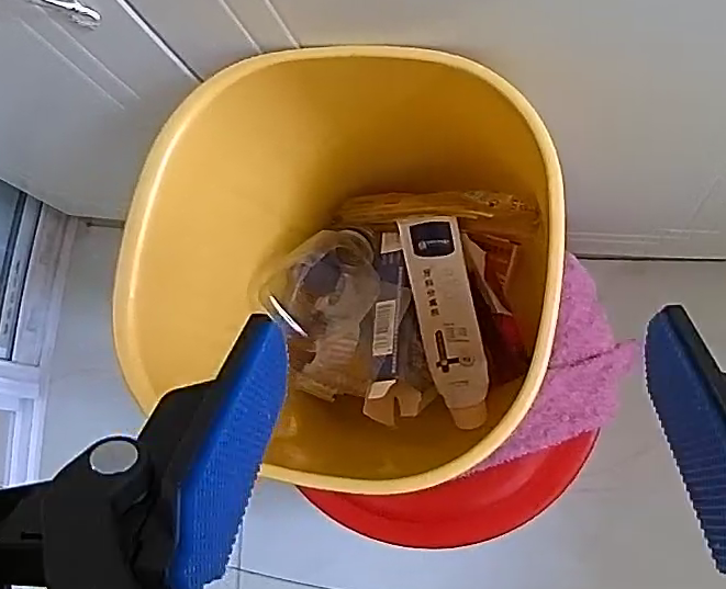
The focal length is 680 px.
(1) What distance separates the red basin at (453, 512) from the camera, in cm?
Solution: It's about 50.5 cm away.
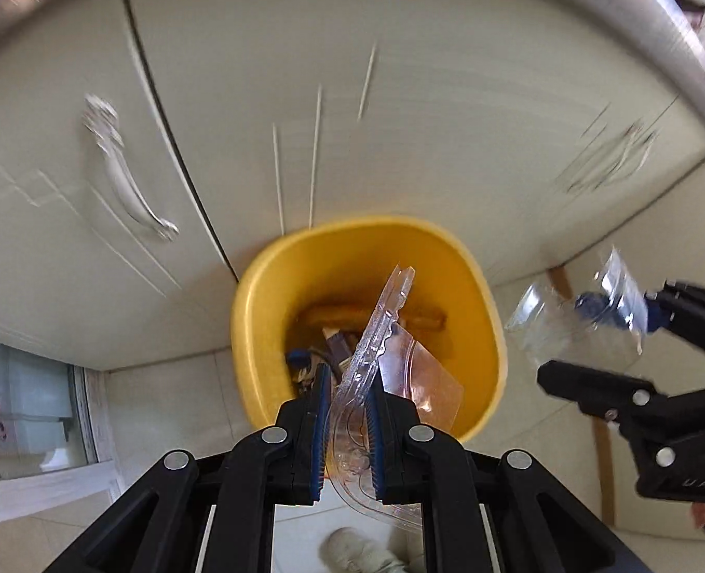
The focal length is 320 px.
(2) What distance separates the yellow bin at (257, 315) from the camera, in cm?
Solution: It's about 26.7 cm away.
